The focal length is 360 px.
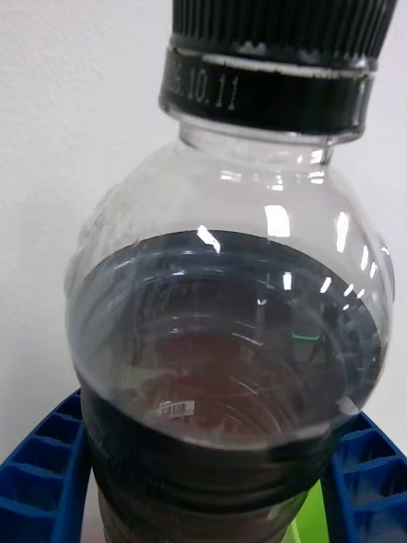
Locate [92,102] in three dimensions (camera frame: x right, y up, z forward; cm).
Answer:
(-6.5, 9.9, 21.2)

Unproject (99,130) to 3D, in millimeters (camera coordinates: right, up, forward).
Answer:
(-62, 85, 217)

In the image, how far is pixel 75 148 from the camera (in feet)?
0.712

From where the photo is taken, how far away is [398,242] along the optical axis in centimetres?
34.1

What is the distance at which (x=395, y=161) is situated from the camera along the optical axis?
0.309 metres

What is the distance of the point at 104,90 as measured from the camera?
0.212 metres

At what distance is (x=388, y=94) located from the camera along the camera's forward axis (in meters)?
0.287

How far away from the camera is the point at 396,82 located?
28.7 centimetres

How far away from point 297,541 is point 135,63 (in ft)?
1.105

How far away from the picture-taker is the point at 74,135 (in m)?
0.215

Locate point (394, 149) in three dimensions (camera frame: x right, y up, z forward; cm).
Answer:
(16.3, 10.4, 30.5)

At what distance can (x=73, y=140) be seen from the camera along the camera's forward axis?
0.706ft

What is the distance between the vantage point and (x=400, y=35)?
10.87 inches
